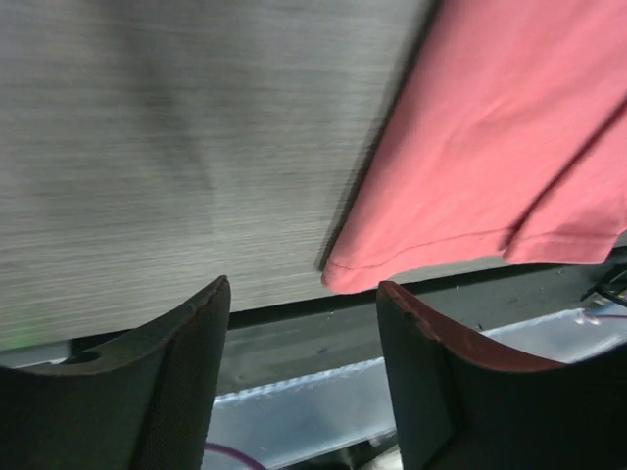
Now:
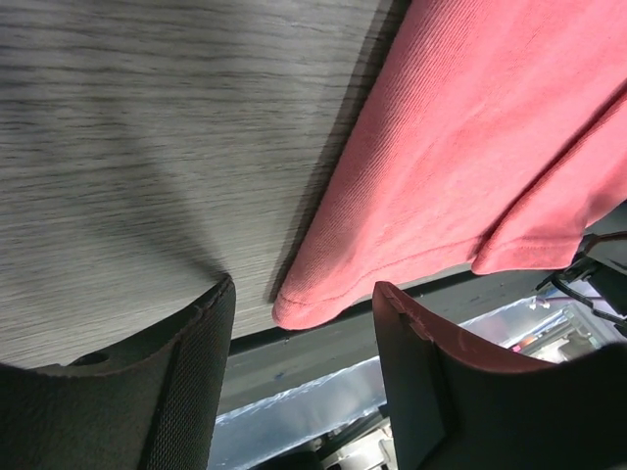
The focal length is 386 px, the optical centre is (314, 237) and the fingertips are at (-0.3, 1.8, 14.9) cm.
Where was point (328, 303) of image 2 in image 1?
[369, 270]
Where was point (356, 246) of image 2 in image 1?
[394, 220]
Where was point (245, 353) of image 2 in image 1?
[295, 320]
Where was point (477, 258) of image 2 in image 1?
[508, 250]
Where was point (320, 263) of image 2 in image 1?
[364, 231]
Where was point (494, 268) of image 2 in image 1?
[525, 259]
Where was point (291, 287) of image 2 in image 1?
[338, 252]
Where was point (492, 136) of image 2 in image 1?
[511, 128]
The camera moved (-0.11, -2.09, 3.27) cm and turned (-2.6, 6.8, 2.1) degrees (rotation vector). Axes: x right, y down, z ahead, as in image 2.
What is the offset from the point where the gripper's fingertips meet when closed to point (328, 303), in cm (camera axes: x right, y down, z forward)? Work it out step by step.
Same point in image 1: (369, 270)
Lens distortion: small
With the camera's turn undone = (369, 270) rotated by (2.6, -6.8, -2.1) degrees = (324, 251)
Parallax in y = 251 - 303 = -52 px
Pixels from centre = 251 - 237 = 14 px
Depth = (focal length * move down - pixels from centre * move ahead) / parallax = (386 * (-2.09) - 14 * 3.27) / (-52) = (-806.74 - 45.78) / (-52) = -852.52 / (-52) = 16.4 cm
Right of the camera = (x - centre x) * depth / focal length = (328 - 314) * 16.4 / 386 = 0.6 cm
Down from the camera = (y - centre y) * depth / focal length = (303 - 237) * 16.4 / 386 = 2.8 cm
Offset = (right, down, depth) - fingertips = (0.6, 2.8, 16.4) - (-0.3, 1.8, 14.9) = (0.9, 1.0, 1.5) cm
Between the fingers? maybe
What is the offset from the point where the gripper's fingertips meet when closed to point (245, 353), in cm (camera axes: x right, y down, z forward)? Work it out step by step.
Same point in image 1: (295, 320)
Lens distortion: small
With the camera's turn undone = (295, 320) rotated by (2.6, -6.8, -2.1) degrees = (252, 304)
Parallax in y = 304 - 353 = -49 px
Pixels from centre = 304 - 237 = 67 px
Depth = (focal length * move down - pixels from centre * move ahead) / parallax = (386 * (-2.09) - 67 * 3.27) / (-49) = (-806.74 - 219.09) / (-49) = -1025.83 / (-49) = 20.9 cm
Right of the camera = (x - centre x) * depth / focal length = (245 - 314) * 20.9 / 386 = -3.7 cm
Down from the camera = (y - centre y) * depth / focal length = (353 - 237) * 20.9 / 386 = 6.3 cm
Offset = (right, down, depth) - fingertips = (-3.7, 6.3, 20.9) - (-0.3, 1.8, 14.9) = (-3.4, 4.5, 6.0) cm
Between the fingers? no
